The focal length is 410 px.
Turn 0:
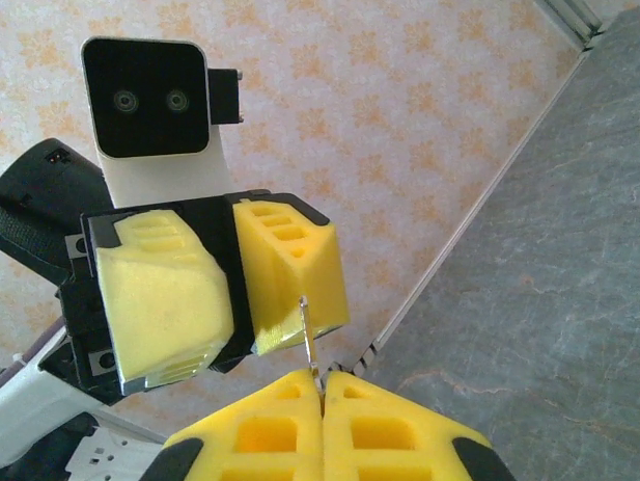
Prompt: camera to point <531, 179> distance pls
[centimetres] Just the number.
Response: 56.4

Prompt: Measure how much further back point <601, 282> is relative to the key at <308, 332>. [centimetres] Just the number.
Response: 29.0

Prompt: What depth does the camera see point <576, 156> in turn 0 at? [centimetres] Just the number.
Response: 51.3

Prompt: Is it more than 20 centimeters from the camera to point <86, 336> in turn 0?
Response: no

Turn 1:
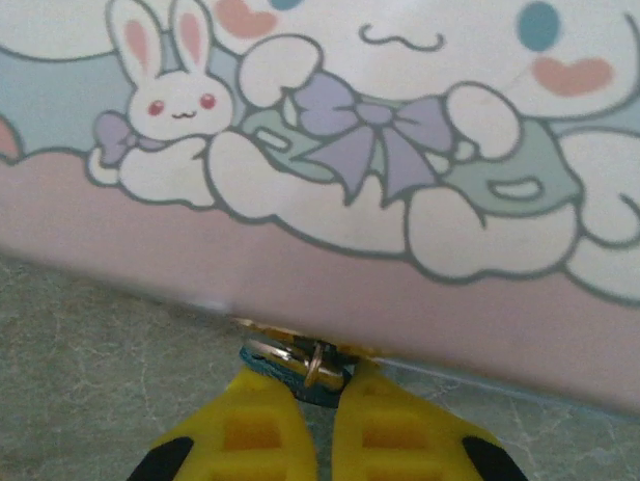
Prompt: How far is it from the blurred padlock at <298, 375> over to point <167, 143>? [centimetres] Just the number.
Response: 5.1

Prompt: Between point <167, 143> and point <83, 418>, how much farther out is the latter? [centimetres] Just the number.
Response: 6.0

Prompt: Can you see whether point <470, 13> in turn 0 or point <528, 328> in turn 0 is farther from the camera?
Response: point <470, 13> in turn 0

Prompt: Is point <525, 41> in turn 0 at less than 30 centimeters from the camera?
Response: no

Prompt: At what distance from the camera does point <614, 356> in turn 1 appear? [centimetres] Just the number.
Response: 4.8

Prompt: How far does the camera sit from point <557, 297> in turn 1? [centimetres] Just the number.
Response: 4.8

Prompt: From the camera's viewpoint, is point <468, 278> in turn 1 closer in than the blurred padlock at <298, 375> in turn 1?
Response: yes

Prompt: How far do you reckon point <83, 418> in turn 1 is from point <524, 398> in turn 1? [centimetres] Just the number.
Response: 12.0

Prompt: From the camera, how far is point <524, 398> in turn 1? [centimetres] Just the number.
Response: 10.6

